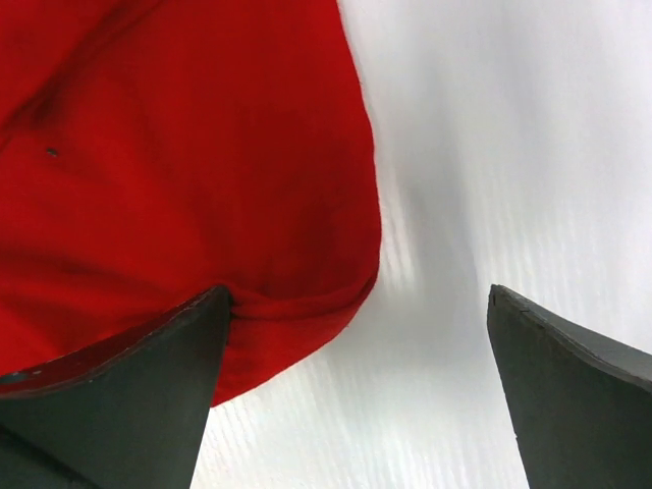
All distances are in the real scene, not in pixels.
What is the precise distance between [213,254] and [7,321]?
2.77 inches

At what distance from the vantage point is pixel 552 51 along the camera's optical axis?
5.95 inches

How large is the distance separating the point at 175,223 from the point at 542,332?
117mm

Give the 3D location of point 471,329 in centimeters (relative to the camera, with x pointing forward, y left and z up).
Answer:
(16.5, -5.6, -3.3)

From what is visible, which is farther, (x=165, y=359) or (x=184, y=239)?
(x=184, y=239)

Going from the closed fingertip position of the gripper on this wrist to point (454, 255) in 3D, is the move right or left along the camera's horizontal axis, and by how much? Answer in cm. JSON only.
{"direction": "right", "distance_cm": 3.7}

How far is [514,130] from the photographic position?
0.155m

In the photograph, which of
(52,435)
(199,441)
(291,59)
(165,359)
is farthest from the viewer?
(291,59)

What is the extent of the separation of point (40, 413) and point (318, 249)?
0.328 ft

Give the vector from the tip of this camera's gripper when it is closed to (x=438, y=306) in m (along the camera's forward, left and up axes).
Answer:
(0.014, -0.032, -0.006)

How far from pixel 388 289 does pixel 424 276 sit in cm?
1.4

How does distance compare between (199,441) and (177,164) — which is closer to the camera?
(199,441)

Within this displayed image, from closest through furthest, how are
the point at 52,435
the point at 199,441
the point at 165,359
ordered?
the point at 52,435 → the point at 165,359 → the point at 199,441

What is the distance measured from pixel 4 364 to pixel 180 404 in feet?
0.276

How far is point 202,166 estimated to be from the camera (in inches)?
5.88

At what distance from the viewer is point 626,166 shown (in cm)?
15.8

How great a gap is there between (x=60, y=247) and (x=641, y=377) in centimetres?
16.4

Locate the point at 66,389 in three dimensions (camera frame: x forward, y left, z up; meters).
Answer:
(0.071, 0.040, -0.023)

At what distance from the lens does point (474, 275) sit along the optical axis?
0.162m

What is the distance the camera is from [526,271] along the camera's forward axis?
0.533 feet

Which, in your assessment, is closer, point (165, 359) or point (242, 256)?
point (165, 359)

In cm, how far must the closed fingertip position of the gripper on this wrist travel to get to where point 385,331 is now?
2.4

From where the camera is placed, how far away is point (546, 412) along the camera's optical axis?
0.098 m

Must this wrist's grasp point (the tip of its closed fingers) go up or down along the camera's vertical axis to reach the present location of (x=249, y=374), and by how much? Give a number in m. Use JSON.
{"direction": "down", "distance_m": 0.029}

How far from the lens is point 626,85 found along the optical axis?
0.503 feet

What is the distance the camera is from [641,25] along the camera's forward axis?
151mm

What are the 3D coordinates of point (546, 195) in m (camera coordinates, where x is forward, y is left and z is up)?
(0.158, -0.083, 0.019)
